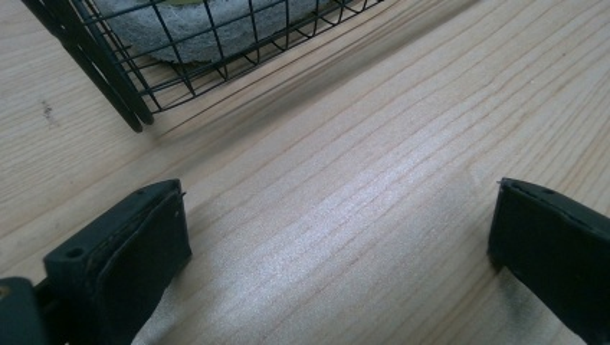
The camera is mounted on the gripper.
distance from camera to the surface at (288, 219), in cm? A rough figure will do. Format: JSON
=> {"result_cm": 10}
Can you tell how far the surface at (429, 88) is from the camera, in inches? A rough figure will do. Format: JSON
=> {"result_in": 5}
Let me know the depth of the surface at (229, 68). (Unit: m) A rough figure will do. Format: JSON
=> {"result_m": 0.13}
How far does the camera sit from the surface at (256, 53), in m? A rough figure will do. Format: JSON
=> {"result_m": 0.13}
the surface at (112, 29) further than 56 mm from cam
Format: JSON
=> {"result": true}
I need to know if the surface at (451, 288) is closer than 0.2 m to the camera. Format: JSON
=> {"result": true}
